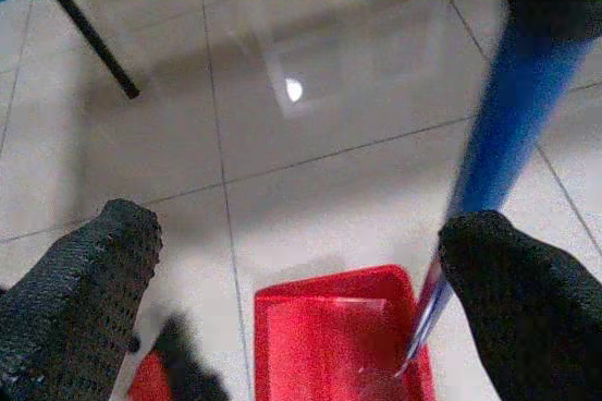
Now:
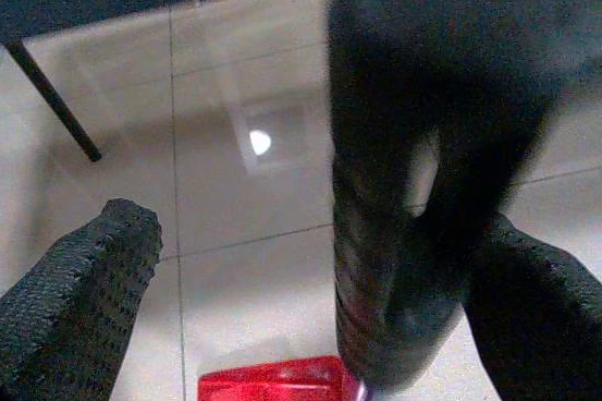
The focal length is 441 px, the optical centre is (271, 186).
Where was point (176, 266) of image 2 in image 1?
[223, 192]
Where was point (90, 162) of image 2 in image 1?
[129, 100]
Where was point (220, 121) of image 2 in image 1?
[255, 48]
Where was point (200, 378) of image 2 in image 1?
[256, 294]
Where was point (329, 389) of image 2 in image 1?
[388, 301]
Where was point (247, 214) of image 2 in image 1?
[290, 137]
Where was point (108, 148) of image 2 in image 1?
[144, 85]
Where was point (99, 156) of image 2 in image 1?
[137, 92]
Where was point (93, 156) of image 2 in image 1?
[130, 92]
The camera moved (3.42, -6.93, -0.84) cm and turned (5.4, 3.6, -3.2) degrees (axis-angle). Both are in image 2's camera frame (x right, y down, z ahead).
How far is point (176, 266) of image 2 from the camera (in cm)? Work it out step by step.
In image 1: (223, 192)
Lens distortion: small
Corrected for the turn = (223, 192) rotated by (-5.4, -3.6, 3.2) degrees = (193, 230)
Parallax in y = 230 − 266 = -36 px
Pixels from centre = 230 − 186 = 44 px
Depth = (focal length × move down − pixels from centre × move ahead) ÷ parallax = (441 × (-6.93) − 44 × (-0.84)) ÷ (-36) = (-3056.13 − (-36.96)) ÷ (-36) = -3019.17 ÷ (-36) = 83.9 cm
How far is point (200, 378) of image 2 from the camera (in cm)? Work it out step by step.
In image 1: (256, 294)
Lens distortion: small
Corrected for the turn = (256, 294) rotated by (-5.4, -3.6, 3.2) degrees = (220, 338)
Parallax in y = 338 − 378 = -40 px
Pixels from centre = 338 − 186 = 152 px
Depth = (focal length × move down − pixels from centre × move ahead) ÷ parallax = (441 × (-6.93) − 152 × (-0.84)) ÷ (-40) = (-3056.13 − (-127.68)) ÷ (-40) = -2928.45 ÷ (-40) = 73.2 cm
